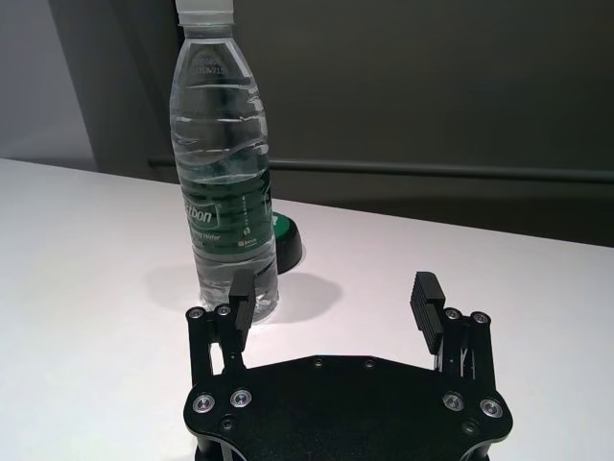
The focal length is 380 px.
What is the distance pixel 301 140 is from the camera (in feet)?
2.97

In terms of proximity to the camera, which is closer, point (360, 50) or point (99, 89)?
point (99, 89)

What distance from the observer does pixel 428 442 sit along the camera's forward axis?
0.302ft

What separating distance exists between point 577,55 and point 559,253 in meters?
0.55

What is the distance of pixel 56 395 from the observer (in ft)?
0.79

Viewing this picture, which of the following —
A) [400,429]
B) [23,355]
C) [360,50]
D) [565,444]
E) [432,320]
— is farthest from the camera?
[360,50]

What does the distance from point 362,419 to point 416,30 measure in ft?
2.67

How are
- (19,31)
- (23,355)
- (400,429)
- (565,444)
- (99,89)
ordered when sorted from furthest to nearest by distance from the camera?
(99,89) → (19,31) → (23,355) → (565,444) → (400,429)

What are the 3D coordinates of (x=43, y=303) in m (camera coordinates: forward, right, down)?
(0.321, -0.228, 0.059)

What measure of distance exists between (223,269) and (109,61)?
1.838 ft

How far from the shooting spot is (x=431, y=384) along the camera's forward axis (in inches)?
4.17

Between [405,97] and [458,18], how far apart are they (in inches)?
6.70

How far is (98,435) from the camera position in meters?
0.22

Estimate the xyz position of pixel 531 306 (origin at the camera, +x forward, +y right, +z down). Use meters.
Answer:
(0.311, 0.184, 0.060)

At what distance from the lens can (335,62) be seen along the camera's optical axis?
2.637 ft

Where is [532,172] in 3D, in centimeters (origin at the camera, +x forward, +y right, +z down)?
(66.6, 39.7, -11.1)

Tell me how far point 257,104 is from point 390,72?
641 mm

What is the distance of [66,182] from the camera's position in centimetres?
56.5

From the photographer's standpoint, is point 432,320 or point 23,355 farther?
point 23,355

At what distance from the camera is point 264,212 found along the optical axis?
10.52 inches

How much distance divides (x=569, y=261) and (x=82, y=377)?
43.0 cm

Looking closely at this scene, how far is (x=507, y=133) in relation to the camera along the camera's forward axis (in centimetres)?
80.6
